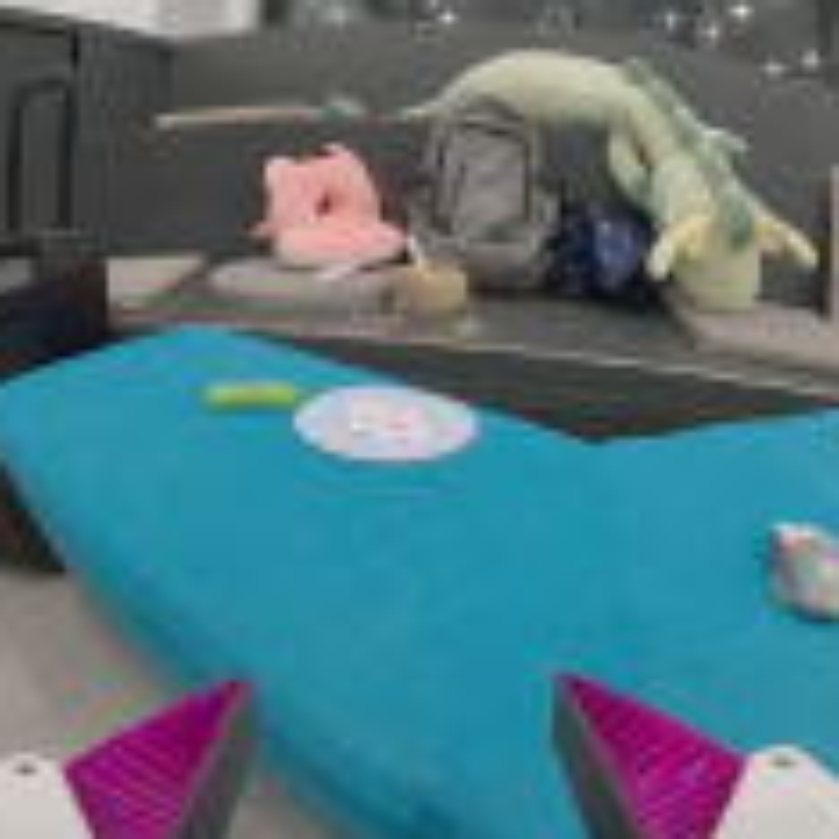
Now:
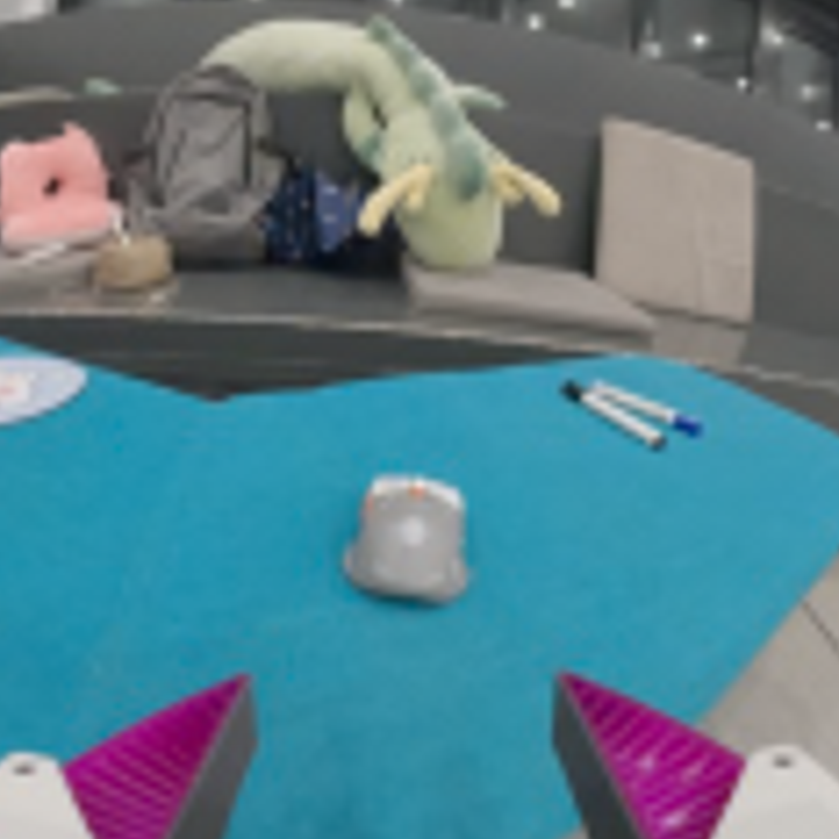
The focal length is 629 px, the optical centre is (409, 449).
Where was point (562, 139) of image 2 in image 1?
[794, 182]
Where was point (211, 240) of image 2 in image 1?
[498, 270]
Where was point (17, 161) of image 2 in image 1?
[286, 178]
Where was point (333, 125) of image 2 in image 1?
[598, 162]
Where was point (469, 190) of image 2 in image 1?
[740, 240]
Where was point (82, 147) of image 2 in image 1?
[351, 168]
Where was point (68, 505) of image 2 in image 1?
[543, 542]
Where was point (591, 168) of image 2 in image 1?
[822, 213]
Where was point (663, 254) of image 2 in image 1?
out of view
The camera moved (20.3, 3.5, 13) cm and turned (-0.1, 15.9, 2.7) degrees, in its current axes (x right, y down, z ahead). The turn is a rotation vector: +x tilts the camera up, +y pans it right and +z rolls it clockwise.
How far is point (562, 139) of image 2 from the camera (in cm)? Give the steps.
In image 1: (794, 182)
Lens distortion: too large to triangulate
Depth ~ 136.3 cm
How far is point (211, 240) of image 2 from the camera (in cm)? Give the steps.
In image 1: (498, 270)
Lens distortion: too large to triangulate
Depth ~ 116.2 cm
